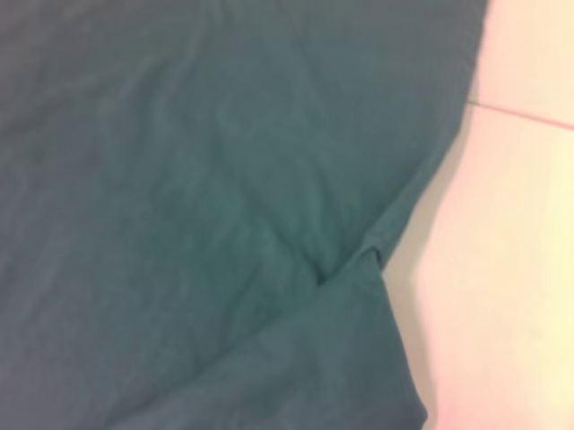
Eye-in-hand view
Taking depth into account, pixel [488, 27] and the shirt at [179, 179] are 23.1 cm apart.
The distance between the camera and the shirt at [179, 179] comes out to 29.4 cm.
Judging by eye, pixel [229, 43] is 35.0 cm from the camera.
